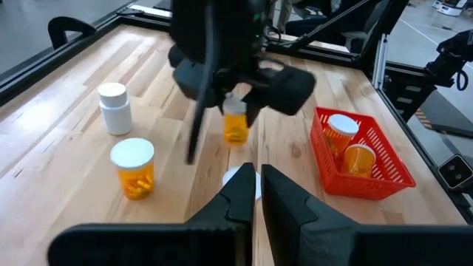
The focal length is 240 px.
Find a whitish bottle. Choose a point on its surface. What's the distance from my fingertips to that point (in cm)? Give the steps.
Where the fingertips would meet: pixel (260, 176), depth ≈ 11.0 cm
Whitish bottle: pixel (114, 108), depth ≈ 33.5 cm
Forward = object depth - fingertip depth = 33.5 - 11.0 = 22.5 cm
Right of the fingertips ≈ -18.4 cm
Down from the fingertips ≈ -5.5 cm
Straight-line distance = √(forward² + right² + down²) = √(22.5² + (-18.4)² + (-5.5)²) = 29.6 cm
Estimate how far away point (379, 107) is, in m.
0.562
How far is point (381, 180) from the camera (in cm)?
31.0
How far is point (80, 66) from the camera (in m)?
0.487
